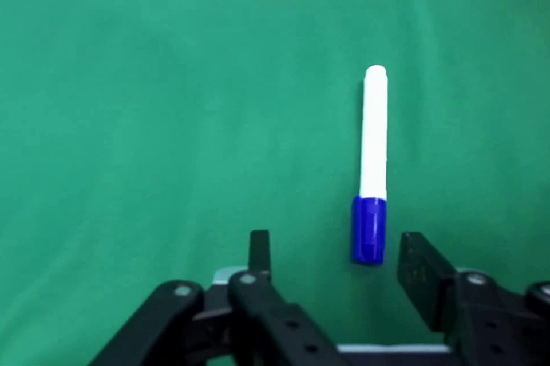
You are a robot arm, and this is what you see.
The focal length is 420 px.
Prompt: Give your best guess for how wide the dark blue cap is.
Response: about 1.7 cm

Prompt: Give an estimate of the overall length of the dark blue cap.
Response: about 3.7 cm

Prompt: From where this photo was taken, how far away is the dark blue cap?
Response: about 23.5 cm

